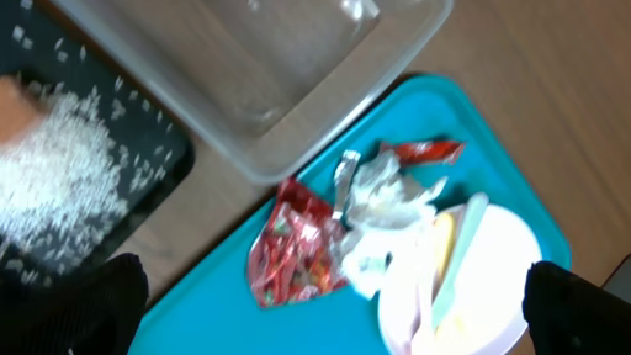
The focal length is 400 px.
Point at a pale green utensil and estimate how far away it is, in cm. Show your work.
Location: (478, 201)
Endpoints: (433, 328), (481, 192)
Apparent span = sqrt((481 - 433)**2 + (328 - 192)**2) = 144 px
Physical span ~ 14.7 cm
Depth = focal length * physical span / apparent span = 400 * 14.7 / 144 = 40.8 cm
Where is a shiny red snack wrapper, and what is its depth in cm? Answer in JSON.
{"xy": [292, 274], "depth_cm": 34.5}
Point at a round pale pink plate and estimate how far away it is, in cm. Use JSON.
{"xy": [503, 252], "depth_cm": 41.9}
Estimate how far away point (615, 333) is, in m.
0.066
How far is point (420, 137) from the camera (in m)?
0.386
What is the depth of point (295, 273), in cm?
34.5
